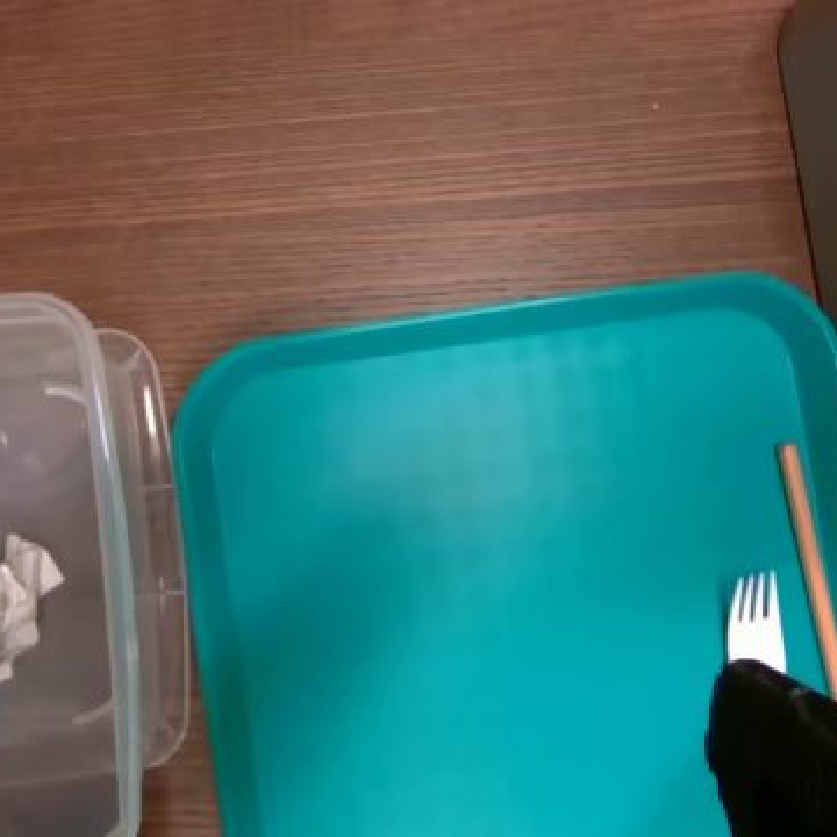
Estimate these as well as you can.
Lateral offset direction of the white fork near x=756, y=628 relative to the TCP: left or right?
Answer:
right
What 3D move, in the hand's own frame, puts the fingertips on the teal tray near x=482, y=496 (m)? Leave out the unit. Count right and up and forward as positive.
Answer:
+0.059, -0.109, +0.221
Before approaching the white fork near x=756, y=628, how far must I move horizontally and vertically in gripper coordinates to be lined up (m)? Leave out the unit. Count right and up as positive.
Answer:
+0.182, -0.160
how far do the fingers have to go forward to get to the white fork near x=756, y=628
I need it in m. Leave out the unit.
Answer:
0.191
